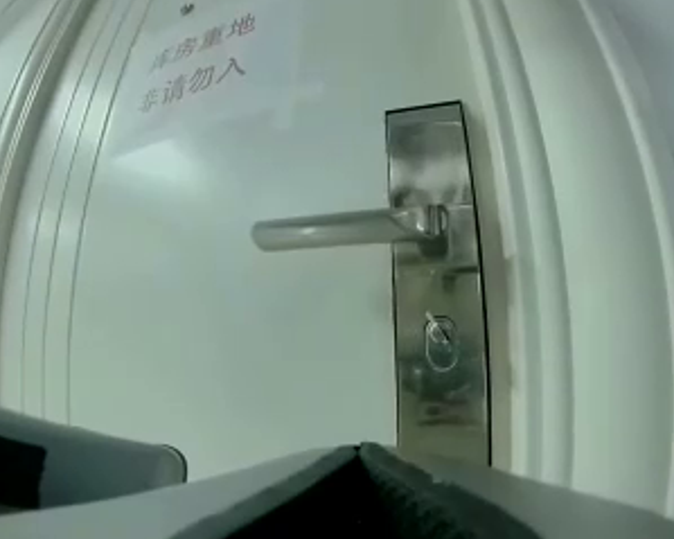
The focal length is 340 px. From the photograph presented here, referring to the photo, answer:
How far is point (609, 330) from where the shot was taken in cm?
16.5

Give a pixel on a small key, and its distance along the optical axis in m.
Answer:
(440, 348), 0.230 m

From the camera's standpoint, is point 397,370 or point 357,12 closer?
point 397,370

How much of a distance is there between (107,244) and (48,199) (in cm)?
23.0

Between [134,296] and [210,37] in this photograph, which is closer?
[134,296]

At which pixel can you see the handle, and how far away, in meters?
[343,233], 0.219 meters

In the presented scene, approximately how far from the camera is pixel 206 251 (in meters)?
0.33

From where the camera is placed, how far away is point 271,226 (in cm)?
23.1

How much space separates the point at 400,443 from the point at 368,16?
42.5 cm

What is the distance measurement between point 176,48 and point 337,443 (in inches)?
22.08

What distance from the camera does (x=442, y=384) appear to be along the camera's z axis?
0.735 ft

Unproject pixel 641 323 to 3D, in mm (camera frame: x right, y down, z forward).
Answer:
(178, 31, 155)

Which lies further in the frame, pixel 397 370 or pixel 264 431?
pixel 264 431

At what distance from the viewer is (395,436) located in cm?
23.4

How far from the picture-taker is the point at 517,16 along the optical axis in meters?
0.23

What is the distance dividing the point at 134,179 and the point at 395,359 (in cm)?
39.0

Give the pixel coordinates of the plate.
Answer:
(440, 186)

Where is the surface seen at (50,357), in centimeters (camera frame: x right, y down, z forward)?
(-41.1, 12.0, 40.2)

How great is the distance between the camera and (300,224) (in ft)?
0.74

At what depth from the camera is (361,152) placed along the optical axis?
29.8cm
